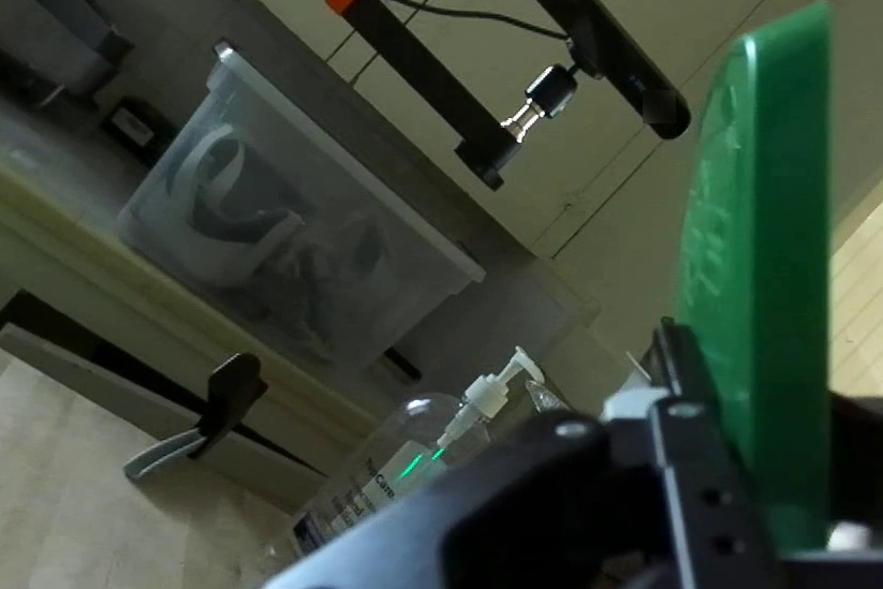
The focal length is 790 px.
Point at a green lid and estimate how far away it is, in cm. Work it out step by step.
Pixel: (756, 226)
Edge pixels: (752, 481), (754, 31)
Size in the image = √((754 − 752)² + (481 − 31)²) = 450 px
Actual size ≈ 6.9 cm
Distance = focal length × actual size / size in the image = 790 × 6.9 / 450 = 12.1 cm
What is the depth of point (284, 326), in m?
1.06
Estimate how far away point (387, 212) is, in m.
1.04
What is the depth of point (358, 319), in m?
1.09
